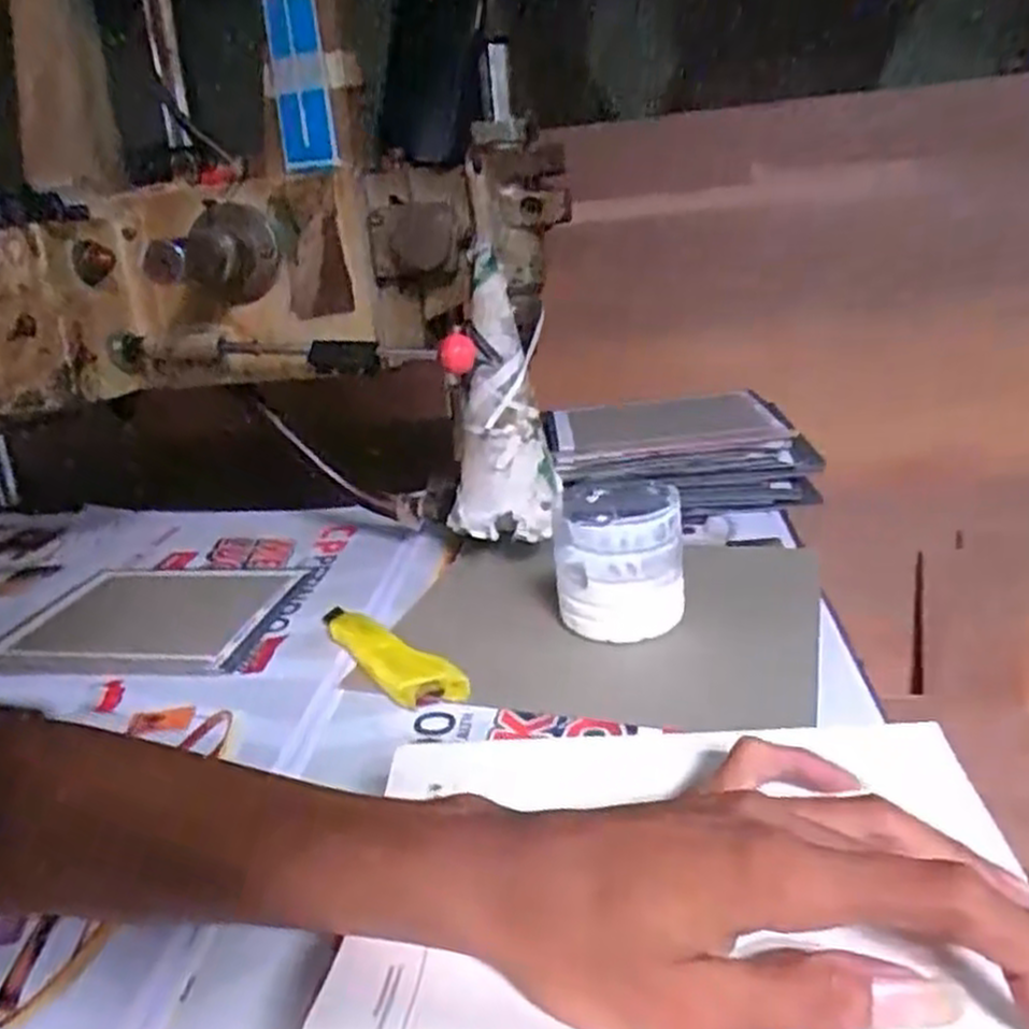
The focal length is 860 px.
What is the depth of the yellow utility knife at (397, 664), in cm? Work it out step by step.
Opposite edges: (323, 618), (468, 698)
Physical size parallel to the image plane: about 11.3 cm
Size in the image = sqrt((468 - 323)^2 + (698 - 618)^2) = 166 px
Depth = focal length * physical size / size in the image = 860 * 11.3 / 166 = 58.5 cm
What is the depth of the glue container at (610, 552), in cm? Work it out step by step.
Opposite edges: (621, 481), (620, 644)
Physical size parallel to the image plane: about 11.3 cm
Size in the image = sqrt((621 - 620)^2 + (644 - 481)^2) = 163 px
Depth = focal length * physical size / size in the image = 860 * 11.3 / 163 = 59.6 cm
